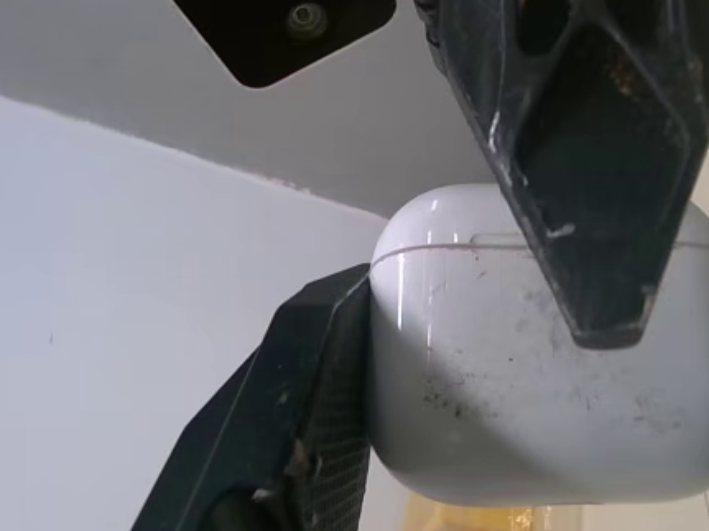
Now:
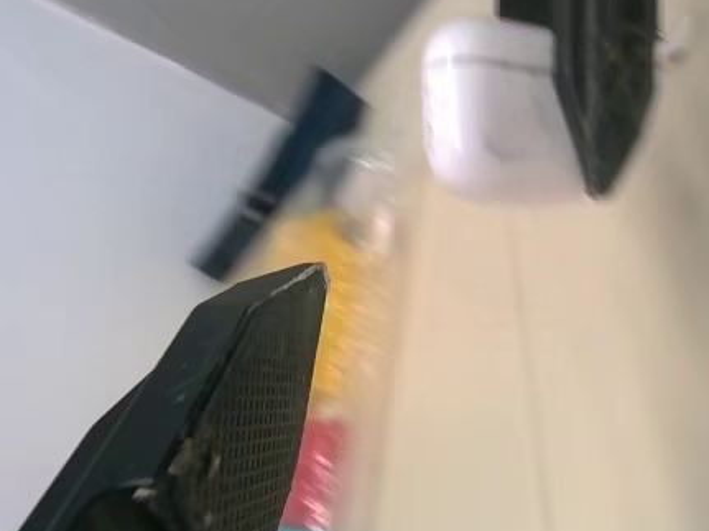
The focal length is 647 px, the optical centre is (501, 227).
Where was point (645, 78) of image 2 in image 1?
moved
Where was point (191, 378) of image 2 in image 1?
on the gripper
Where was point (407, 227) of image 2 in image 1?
hidden
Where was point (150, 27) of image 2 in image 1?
[344, 185]
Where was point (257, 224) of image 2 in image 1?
hidden
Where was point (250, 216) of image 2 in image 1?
hidden
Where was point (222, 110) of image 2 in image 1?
hidden
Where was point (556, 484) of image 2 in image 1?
out of view
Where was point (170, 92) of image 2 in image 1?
[364, 239]
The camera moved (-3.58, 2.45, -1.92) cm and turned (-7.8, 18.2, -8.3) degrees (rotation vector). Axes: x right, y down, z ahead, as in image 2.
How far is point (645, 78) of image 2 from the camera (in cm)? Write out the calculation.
Match in image 1: it moved, so can't triangulate
Depth ≈ 15.0 cm
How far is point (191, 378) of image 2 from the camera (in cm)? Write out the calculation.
Match in image 1: it moves with the camera, so can't triangulate
Depth ≈ 6.4 cm
